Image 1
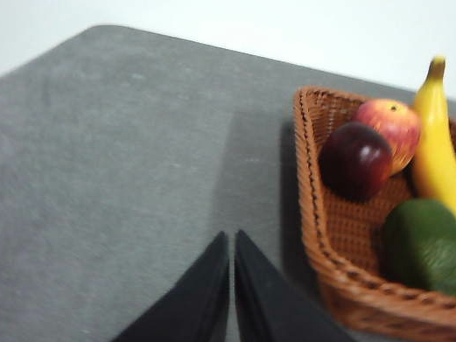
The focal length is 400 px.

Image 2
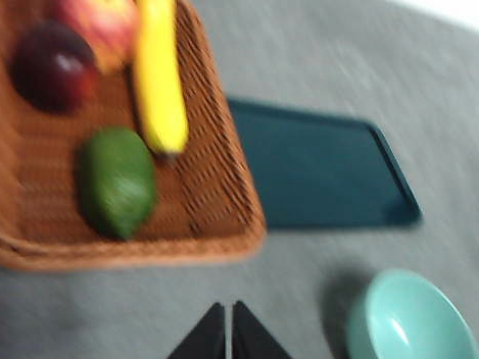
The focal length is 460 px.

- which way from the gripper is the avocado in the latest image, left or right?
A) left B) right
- A
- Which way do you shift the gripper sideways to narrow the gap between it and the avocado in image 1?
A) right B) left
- A
